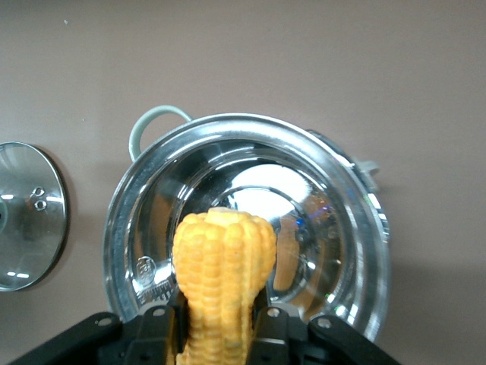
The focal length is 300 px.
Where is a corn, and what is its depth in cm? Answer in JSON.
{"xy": [223, 249], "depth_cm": 12.5}
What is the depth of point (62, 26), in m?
0.47
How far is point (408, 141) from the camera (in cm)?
32.1
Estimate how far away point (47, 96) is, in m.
0.47
